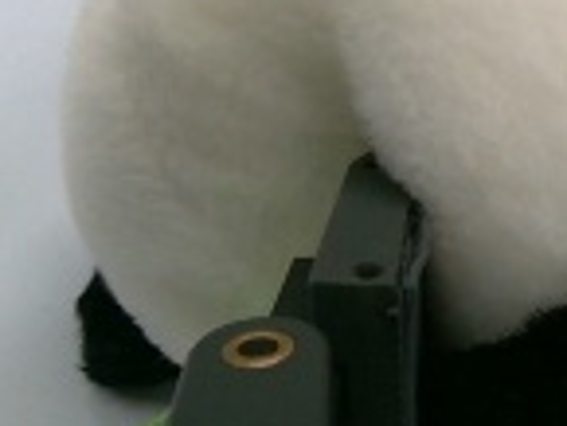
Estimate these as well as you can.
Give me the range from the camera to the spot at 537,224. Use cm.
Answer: ~8.2 centimetres
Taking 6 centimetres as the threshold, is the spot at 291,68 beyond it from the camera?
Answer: yep
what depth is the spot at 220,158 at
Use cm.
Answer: ~10.6 centimetres
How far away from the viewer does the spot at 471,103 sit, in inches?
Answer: ~3.3 inches
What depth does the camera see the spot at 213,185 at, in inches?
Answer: ~4.3 inches
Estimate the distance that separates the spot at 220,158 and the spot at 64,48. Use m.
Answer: ~0.123 metres
